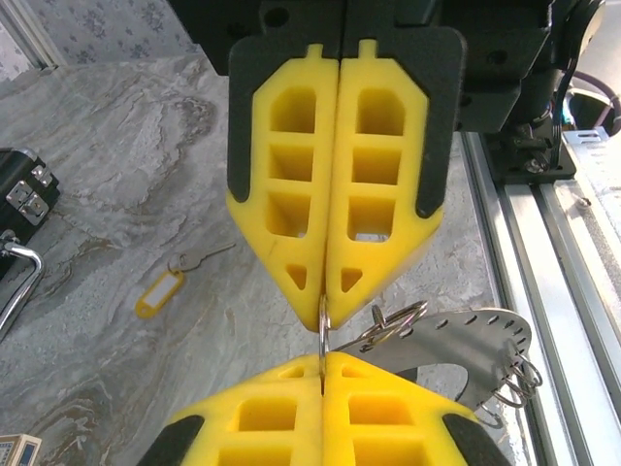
Operator: Suppose the curved metal strip at (456, 344) moved straight down the image without any sideways drift. Would it end up in the left half of the frame?
Robot: no
Operator: Moving the yellow tag at (160, 291) and the curved metal strip at (456, 344) only sideways so that one eclipses the other as seen from the camera, which gets eclipsed, the yellow tag at (160, 291) or the curved metal strip at (456, 344)?
Robot: the yellow tag
Operator: If x were measured leftward from the right edge, which of the yellow tag at (160, 291) and the image centre would have the higher x, the centre or the object?
Robot: the object
Operator: If the wrist camera were remounted upside down, on which side of the gripper would the yellow tag at (160, 291) show up in its photos, right or left?
Robot: right
Operator: Which direction, left or right, in the camera's frame, would you tell someone to slide the gripper so it sits level with the curved metal strip at (456, 344) side to side?
Robot: right
Operator: Imagine walking toward the camera from a point far beyond both objects along its line of sight. Which would you reach first, the yellow tag at (160, 291) or the curved metal strip at (456, 344)?
Robot: the yellow tag
